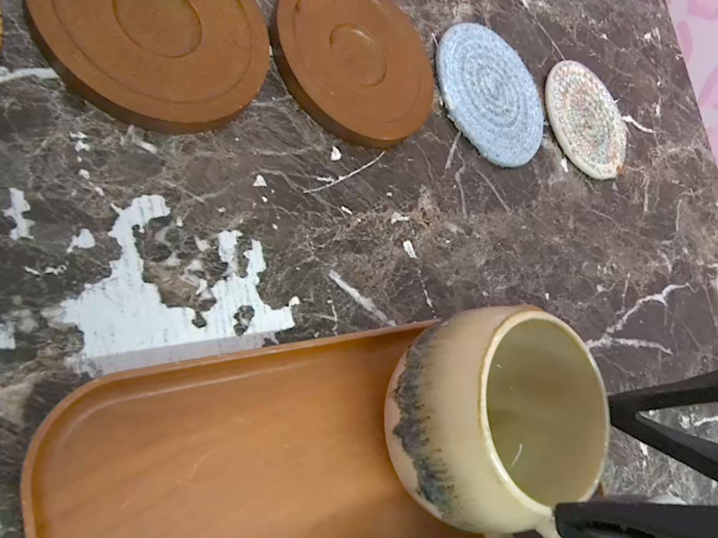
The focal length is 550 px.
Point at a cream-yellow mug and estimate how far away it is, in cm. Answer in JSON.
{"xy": [542, 429], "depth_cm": 28.7}
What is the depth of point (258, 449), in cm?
25.4
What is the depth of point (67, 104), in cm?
24.6
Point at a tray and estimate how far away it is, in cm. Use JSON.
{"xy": [207, 473], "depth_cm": 23.9}
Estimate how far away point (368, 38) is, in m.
0.356
